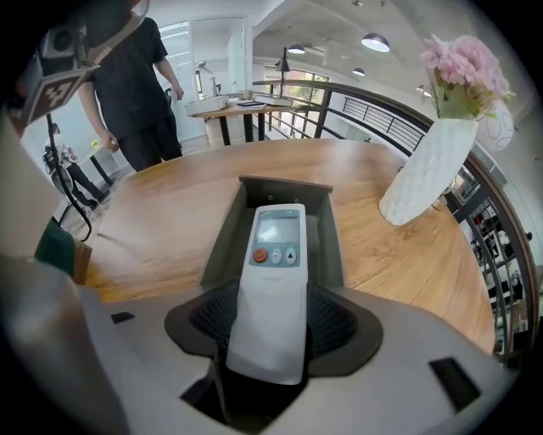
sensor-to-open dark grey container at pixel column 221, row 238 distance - 11.9 cm
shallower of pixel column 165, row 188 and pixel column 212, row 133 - pixel column 165, row 188
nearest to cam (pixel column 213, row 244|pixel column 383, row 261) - pixel column 213, row 244
